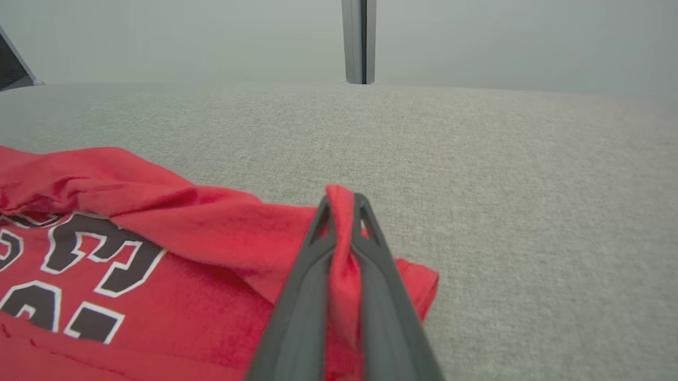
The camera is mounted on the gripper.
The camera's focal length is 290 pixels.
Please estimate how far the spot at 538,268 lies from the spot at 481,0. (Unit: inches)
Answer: 19.9 in
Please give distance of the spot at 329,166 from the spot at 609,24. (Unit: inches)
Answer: 22.6 in
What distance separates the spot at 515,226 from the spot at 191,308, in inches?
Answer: 6.8 in
